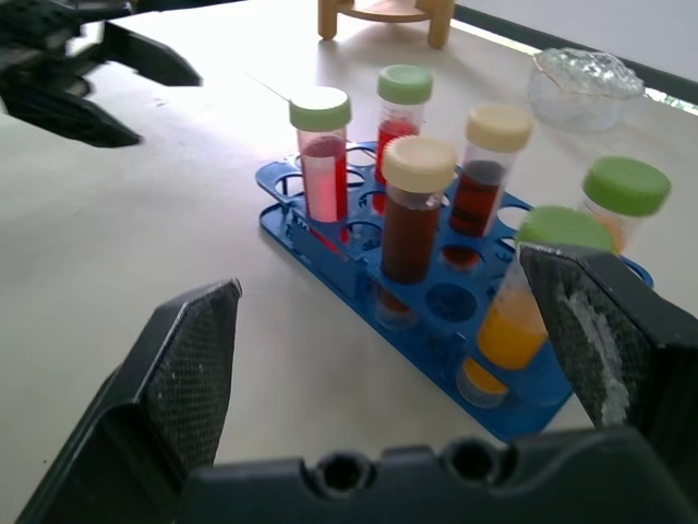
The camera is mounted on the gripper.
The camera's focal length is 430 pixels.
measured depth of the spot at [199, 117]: 45.2 cm.
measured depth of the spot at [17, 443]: 20.6 cm.
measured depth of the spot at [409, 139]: 20.4 cm.
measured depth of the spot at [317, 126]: 23.1 cm.
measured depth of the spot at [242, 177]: 38.4 cm.
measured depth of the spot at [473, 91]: 56.8 cm.
